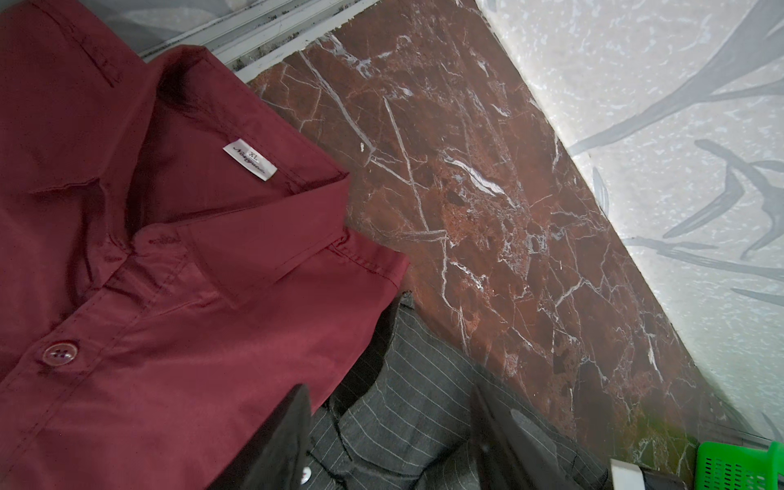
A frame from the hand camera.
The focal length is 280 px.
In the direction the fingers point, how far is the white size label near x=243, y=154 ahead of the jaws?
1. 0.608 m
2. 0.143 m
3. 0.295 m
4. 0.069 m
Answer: 2
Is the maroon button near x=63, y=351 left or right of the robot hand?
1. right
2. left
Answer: 2
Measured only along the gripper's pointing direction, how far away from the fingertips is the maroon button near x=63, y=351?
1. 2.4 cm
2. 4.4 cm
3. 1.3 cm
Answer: 2
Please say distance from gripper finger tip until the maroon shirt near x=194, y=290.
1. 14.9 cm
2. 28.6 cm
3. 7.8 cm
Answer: 1
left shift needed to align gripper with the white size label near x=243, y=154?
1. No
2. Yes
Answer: 2
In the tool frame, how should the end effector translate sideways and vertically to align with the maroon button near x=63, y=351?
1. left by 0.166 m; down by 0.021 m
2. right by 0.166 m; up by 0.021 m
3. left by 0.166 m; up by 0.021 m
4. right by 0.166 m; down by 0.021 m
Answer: 1
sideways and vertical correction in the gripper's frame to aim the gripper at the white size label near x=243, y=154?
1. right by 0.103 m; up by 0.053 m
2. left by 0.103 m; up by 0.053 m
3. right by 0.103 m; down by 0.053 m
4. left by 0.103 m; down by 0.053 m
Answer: 2
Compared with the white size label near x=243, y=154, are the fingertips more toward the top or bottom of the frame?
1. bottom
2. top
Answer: 1
